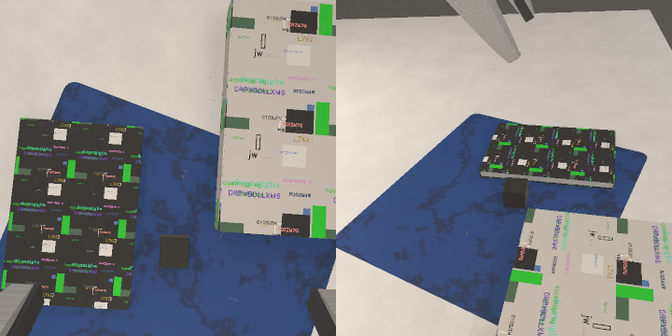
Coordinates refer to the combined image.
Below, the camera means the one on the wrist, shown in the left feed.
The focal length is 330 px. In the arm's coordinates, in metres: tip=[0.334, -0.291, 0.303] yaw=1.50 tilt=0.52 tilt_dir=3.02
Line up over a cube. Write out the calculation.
Cube: pixel (174, 251)
Where the gripper would land: (172, 231)
Gap right in the picture ≈ 0.002 m
Gap up in the picture ≈ -0.016 m
Picture right, in the arm's axes = (cos(yaw), sin(yaw)) = (cos(1.50), sin(1.50)) = (0.071, 0.997)
Picture up, in the arm's axes = (-sin(yaw), cos(yaw)) = (-0.997, 0.071)
Move = gap right × picture right + gap up × picture up = 0.002 × (0.071, 0.997) + (-0.016) × (-0.997, 0.071) = (0.016, 0.001) m
New position = tip + move = (0.334, -0.291) + (0.016, 0.001) = (0.350, -0.290) m
Distance to move = √(0.016² + 0.001²) = 0.016 m
Already lined up (within 0.02 m)? 0.016 < 0.02, so yes
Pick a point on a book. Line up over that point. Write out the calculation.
Book: pixel (75, 212)
Where the gripper would land: (172, 231)
Gap right in the picture ≈ -0.096 m
Gap up in the picture ≈ 0.018 m
Picture right, in the arm's axes = (cos(yaw), sin(yaw)) = (cos(1.50), sin(1.50)) = (0.071, 0.997)
Picture up, in the arm's axes = (-sin(yaw), cos(yaw)) = (-0.997, 0.071)
Move = gap right × picture right + gap up × picture up = -0.096 × (0.071, 0.997) + 0.018 × (-0.997, 0.071) = (-0.025, -0.094) m
New position = tip + move = (0.334, -0.291) + (-0.025, -0.094) = (0.309, -0.385) m
Distance to move = √((-0.025)² + (-0.094)²) = 0.097 m
Already lined up (within 0.02 m)? 0.097 ≥ 0.02, so no
